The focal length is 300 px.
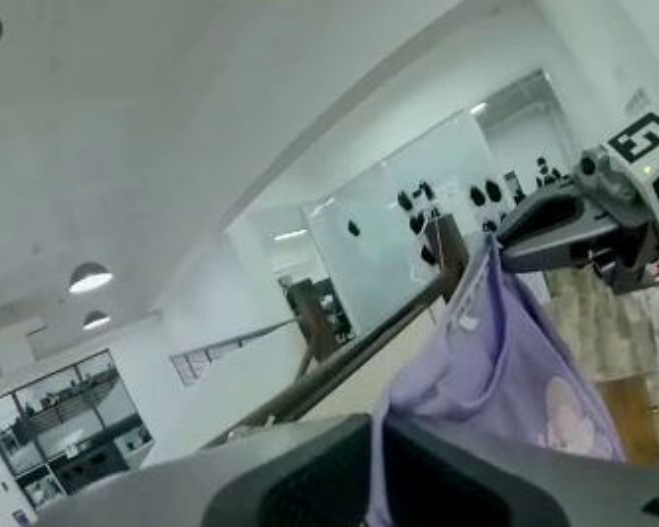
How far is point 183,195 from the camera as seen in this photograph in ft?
9.983

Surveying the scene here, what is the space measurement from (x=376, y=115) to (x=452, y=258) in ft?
8.698

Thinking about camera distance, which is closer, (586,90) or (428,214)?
(586,90)

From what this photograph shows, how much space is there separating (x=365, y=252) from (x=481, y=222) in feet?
5.471

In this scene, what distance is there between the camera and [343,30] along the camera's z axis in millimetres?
1453

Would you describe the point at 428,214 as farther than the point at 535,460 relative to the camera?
Yes

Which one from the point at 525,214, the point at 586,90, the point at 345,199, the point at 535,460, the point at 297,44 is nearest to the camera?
the point at 535,460

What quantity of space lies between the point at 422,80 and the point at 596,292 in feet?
9.786

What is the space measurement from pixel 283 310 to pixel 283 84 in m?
2.430

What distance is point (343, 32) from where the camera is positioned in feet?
4.784

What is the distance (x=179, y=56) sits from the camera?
7.426ft

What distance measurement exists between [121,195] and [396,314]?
4015 millimetres

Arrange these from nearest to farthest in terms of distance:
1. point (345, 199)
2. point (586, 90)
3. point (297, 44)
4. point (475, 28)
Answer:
point (297, 44), point (586, 90), point (475, 28), point (345, 199)

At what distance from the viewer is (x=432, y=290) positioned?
1168 mm

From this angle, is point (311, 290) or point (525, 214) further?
point (311, 290)

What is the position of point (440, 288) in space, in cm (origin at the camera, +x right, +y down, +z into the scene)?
(48.3, 10.9, 124.3)

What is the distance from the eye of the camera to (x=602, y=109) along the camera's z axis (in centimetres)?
177.9

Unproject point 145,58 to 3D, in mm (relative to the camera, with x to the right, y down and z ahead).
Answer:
(-1606, -1727, 2101)

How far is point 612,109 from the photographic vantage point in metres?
1.523

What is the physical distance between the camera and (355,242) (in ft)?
14.003

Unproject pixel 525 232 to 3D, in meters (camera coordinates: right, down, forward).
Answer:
(0.181, -0.030, 0.242)

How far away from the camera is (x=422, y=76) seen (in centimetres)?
295.8

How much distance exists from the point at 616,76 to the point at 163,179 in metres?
4.115
